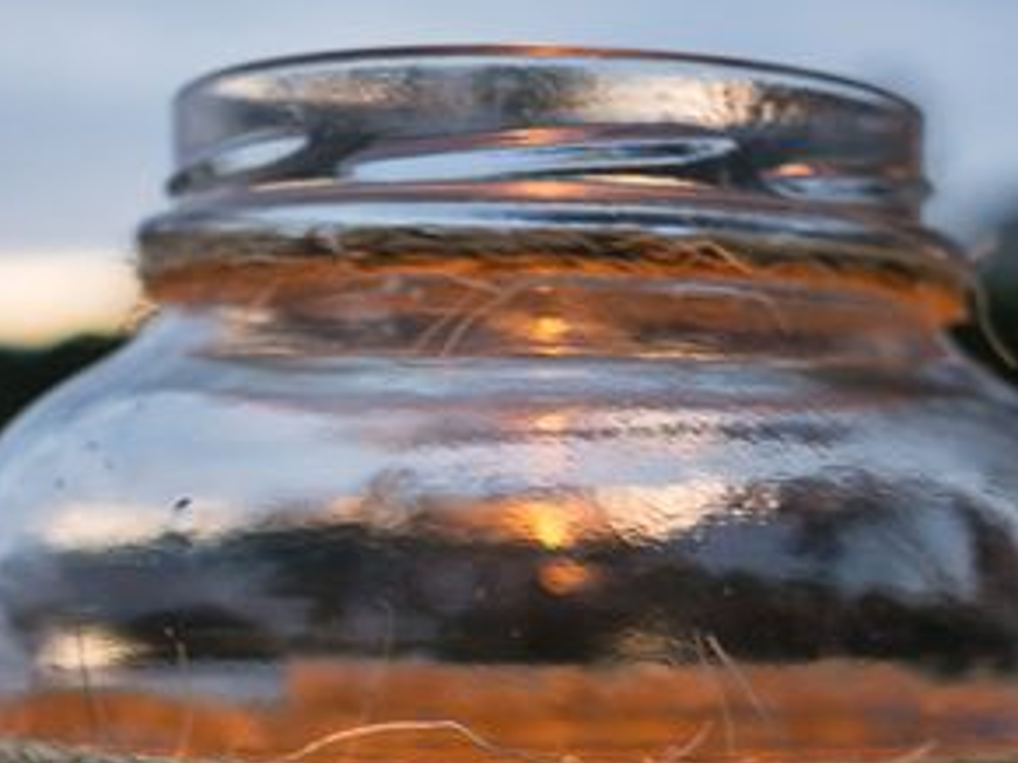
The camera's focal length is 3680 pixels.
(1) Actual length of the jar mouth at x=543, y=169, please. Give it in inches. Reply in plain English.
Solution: My estimate is 3 inches.
